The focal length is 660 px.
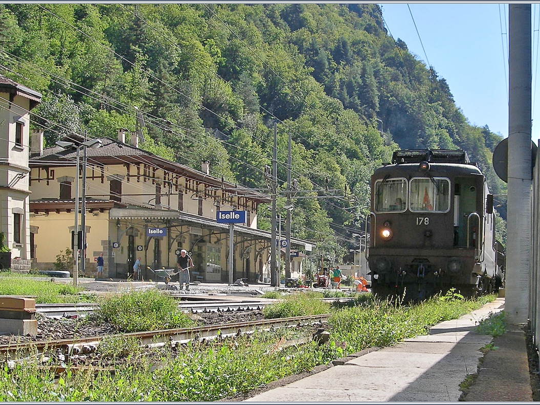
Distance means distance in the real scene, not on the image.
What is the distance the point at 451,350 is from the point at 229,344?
2.57m

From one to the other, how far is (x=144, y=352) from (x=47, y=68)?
205ft

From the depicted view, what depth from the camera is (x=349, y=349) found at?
25.6 feet

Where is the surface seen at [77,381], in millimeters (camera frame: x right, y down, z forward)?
(-1529, 1423, 5261)

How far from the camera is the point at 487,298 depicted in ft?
63.7

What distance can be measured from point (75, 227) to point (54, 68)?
42035mm

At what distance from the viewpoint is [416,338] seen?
29.7 feet

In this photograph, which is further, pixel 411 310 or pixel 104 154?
pixel 104 154

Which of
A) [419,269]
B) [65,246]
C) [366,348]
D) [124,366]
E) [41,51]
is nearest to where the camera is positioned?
[124,366]

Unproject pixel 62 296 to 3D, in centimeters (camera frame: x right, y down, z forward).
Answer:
(-548, 247, 1746)

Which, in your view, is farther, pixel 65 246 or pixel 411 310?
pixel 65 246

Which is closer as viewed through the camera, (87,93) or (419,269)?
(419,269)

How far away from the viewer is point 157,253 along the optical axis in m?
41.7

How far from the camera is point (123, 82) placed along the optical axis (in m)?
77.6

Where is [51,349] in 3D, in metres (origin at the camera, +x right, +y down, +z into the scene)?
(-2.32, 1.56, 7.04)

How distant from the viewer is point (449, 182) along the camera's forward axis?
15073 millimetres

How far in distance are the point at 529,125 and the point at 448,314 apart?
3796 millimetres

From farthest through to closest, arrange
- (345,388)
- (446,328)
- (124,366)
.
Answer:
(446,328) → (124,366) → (345,388)

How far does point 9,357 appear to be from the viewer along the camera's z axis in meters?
6.76

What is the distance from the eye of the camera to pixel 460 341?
8522mm

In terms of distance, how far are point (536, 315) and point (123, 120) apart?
6721cm

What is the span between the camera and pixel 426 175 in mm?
15155

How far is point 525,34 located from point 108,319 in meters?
8.67
